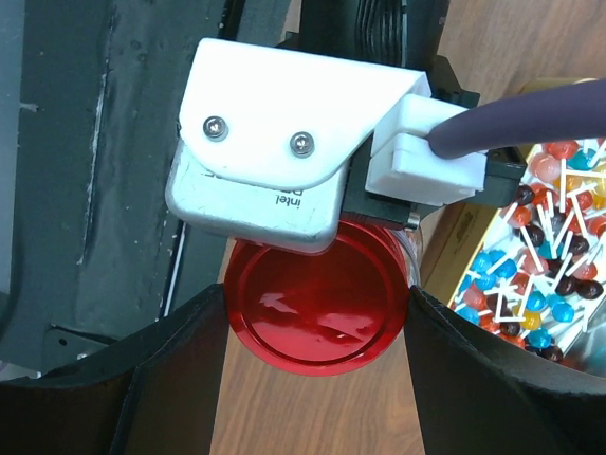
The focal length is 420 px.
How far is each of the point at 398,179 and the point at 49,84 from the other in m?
0.260

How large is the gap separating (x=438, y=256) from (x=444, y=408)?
0.625ft

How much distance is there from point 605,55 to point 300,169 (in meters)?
0.228

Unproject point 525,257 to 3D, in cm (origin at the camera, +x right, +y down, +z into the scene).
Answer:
(14.3, 1.9, 26.0)

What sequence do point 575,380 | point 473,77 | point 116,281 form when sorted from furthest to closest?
point 116,281
point 473,77
point 575,380

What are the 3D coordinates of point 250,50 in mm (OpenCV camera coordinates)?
(-12, -42, 100)

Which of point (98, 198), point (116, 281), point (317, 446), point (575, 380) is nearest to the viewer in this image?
point (575, 380)

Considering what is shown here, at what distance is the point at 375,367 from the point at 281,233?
245mm

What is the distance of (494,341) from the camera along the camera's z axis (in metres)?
0.090

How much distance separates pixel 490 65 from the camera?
0.771 ft

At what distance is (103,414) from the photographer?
0.063 meters

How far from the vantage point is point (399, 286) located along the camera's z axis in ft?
0.443

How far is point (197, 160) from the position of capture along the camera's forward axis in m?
0.102

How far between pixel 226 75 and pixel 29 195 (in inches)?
9.93

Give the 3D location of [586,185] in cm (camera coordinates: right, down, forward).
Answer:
(16.7, -2.5, 23.7)

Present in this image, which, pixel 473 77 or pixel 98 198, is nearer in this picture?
pixel 473 77

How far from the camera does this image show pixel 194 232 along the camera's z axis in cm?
30.2

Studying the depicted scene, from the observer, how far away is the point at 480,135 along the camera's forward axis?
0.069 m

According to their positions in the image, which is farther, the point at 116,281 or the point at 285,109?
the point at 116,281

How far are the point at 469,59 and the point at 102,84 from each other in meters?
0.218

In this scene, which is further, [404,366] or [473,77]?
[404,366]

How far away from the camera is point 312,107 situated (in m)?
0.097

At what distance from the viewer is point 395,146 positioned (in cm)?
8.2
